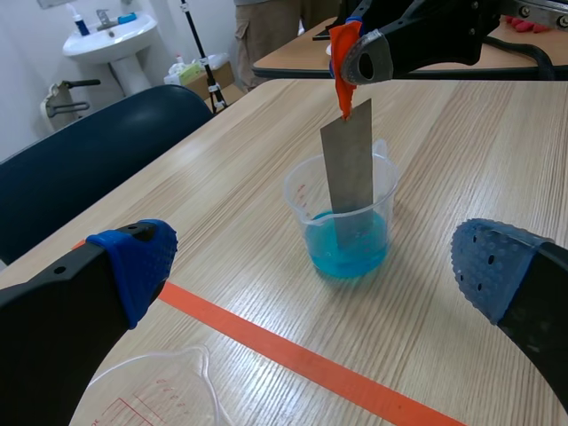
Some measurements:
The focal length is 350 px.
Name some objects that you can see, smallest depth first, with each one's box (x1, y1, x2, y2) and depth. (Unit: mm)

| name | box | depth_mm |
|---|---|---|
| orange tape strip | [159, 282, 463, 426] | 230 |
| clear plastic measuring cup | [70, 345, 233, 426] | 272 |
| clear plastic measuring cup | [284, 140, 398, 278] | 320 |
| dark blue chair | [0, 85, 213, 264] | 540 |
| red glove | [506, 16, 550, 33] | 666 |
| black tripod stand | [181, 0, 228, 114] | 2021 |
| white sink | [63, 12, 157, 96] | 2039 |
| cardboard box | [185, 62, 234, 99] | 2282 |

